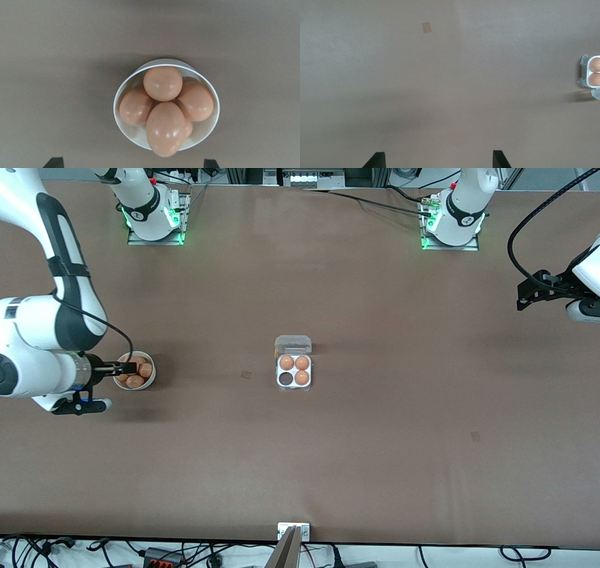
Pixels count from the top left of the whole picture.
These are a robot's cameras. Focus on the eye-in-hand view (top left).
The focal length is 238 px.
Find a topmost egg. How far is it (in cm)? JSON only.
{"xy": [166, 128], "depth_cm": 24.1}
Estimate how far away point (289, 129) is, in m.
0.32
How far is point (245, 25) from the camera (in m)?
0.26
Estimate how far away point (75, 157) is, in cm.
36.1
